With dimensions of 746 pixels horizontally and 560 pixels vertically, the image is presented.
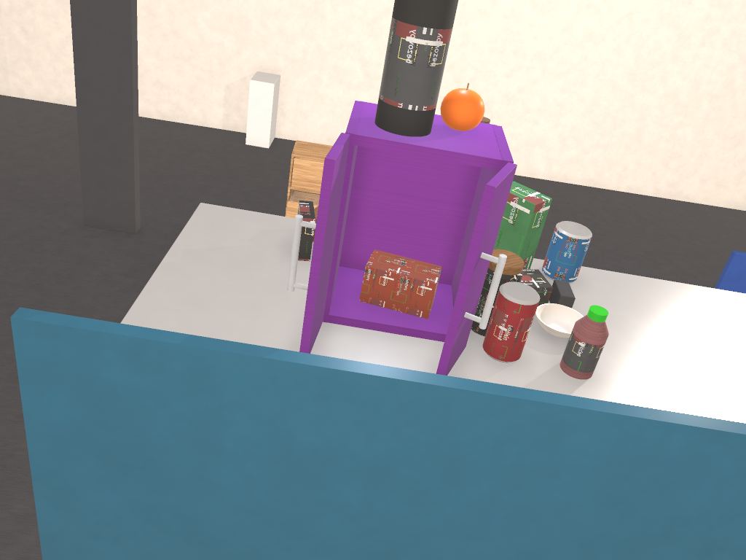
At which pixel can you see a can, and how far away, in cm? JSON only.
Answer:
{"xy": [567, 251], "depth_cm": 136.5}

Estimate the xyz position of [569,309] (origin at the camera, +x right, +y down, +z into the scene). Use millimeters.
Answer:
(364, 55, 1267)

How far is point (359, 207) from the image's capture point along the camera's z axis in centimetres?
122.2

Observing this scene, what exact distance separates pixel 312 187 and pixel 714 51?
3031mm

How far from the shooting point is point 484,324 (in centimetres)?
100.9

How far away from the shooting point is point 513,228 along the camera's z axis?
4.281 feet

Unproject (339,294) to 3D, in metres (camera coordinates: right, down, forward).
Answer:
(-0.058, 0.026, 1.199)

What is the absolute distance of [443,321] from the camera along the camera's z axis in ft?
3.86

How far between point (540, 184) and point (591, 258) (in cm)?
99.2

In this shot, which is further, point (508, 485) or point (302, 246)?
point (302, 246)

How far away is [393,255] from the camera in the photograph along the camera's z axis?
3.945ft

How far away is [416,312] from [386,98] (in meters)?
0.37

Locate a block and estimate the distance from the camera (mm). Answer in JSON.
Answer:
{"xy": [562, 294], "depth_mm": 1272}

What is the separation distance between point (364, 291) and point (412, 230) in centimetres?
15.1

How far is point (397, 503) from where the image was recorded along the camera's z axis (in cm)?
83.8

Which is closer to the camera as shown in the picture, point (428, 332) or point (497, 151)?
point (497, 151)

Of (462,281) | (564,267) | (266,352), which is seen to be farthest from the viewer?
(564,267)

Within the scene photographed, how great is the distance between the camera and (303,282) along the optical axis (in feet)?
4.08

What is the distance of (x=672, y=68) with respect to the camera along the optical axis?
4.24 metres
